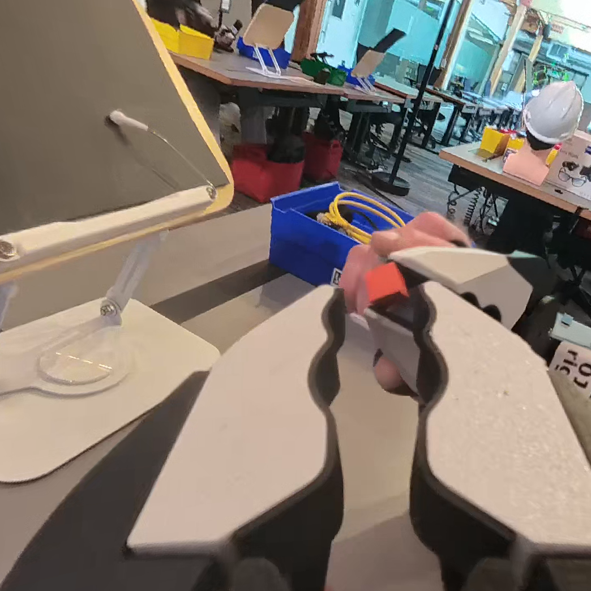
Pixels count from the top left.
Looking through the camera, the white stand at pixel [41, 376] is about 44.4 cm away.
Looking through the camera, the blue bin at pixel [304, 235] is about 68.0 cm away.
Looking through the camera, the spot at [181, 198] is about 41.4 cm away.
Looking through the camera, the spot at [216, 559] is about 6.2 cm away.
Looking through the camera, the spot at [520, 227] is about 248.9 cm away.
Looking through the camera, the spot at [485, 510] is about 6.0 cm away.
